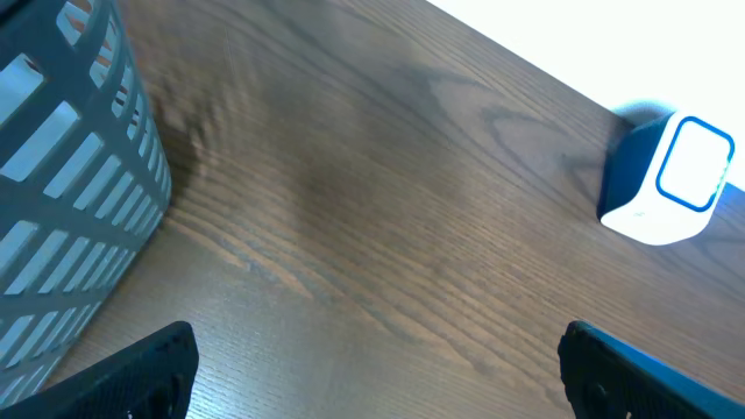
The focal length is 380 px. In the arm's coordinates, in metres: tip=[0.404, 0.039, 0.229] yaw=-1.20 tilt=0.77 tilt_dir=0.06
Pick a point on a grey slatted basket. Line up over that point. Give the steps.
Grey slatted basket: at (84, 167)
Going straight down, the gripper lands at: (291, 321)
Offset right in the image ≈ -0.116 m
Offset up in the image ≈ 0.075 m
Image right, in the arm's axes = (cos(yaw), sin(yaw)) = (cos(-1.20), sin(-1.20)) = (0.362, -0.932)
Image up, in the arm's axes = (-sin(yaw), cos(yaw)) = (0.932, 0.362)
Move = offset right × image right + offset up × image up = -0.116 × (0.362, -0.932) + 0.075 × (0.932, 0.362) = (0.028, 0.135) m
Target = tip + move = (0.404, 0.039) + (0.028, 0.135) = (0.432, 0.174) m
Distance to move = √(0.028² + 0.135²) = 0.138 m
Lined up before the move (within 0.02 m)? 0.138 ≥ 0.02, so no
